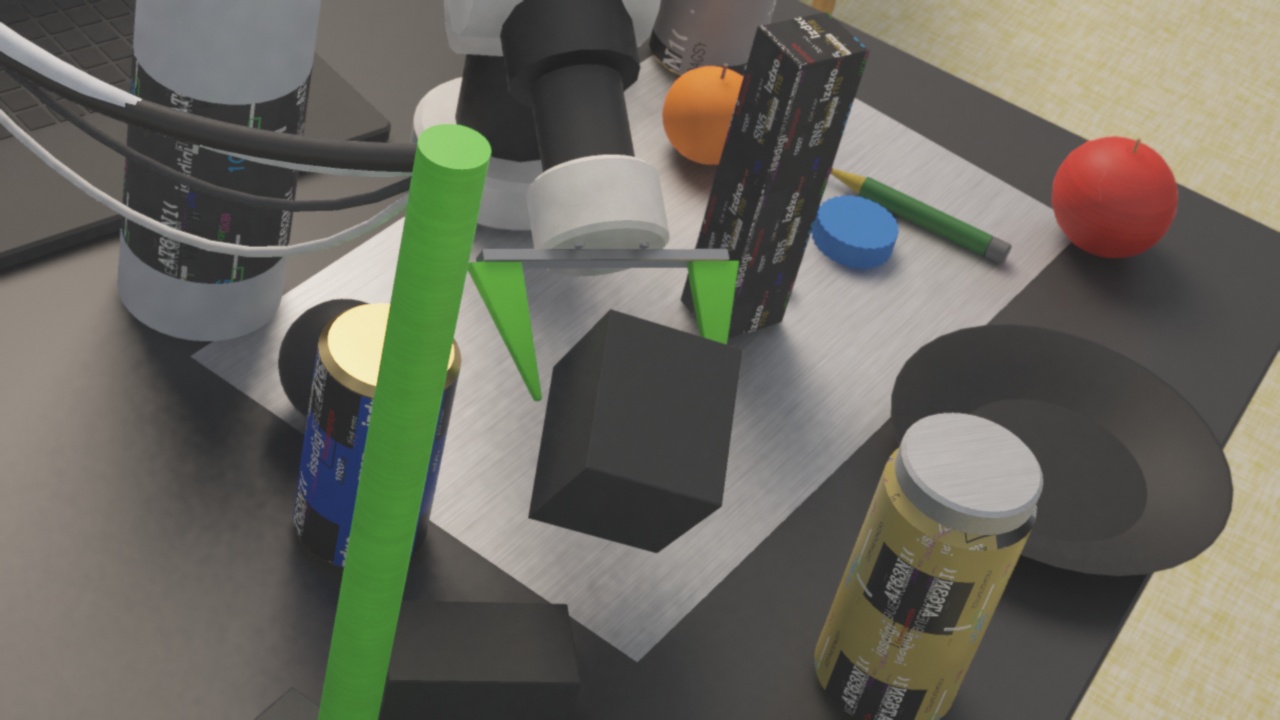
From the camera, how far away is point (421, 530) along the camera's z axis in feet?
3.635

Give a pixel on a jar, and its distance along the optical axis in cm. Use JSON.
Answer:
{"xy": [928, 568], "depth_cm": 102.3}

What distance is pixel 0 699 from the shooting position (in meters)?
1.010

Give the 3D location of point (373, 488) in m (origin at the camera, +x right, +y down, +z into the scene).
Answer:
(-0.100, 0.048, 0.860)

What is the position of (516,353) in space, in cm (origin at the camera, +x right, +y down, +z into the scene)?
(-5.7, -0.3, 106.1)

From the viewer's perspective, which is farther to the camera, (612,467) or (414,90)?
(414,90)

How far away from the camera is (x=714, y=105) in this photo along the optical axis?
1374mm

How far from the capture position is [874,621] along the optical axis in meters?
1.058

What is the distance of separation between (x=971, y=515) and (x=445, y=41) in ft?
1.945

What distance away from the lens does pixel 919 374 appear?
1274 millimetres

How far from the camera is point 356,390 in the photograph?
102.8cm

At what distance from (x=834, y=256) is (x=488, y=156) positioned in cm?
62.0

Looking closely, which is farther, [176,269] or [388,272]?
[388,272]

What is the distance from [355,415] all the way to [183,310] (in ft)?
0.640

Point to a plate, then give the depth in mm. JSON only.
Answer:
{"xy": [1086, 441], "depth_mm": 1285}

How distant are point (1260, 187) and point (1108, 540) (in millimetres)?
1872

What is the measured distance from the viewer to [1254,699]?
2.288 metres

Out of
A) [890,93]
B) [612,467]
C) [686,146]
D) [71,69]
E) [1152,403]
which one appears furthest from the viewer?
[890,93]

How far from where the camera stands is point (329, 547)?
109.5 cm
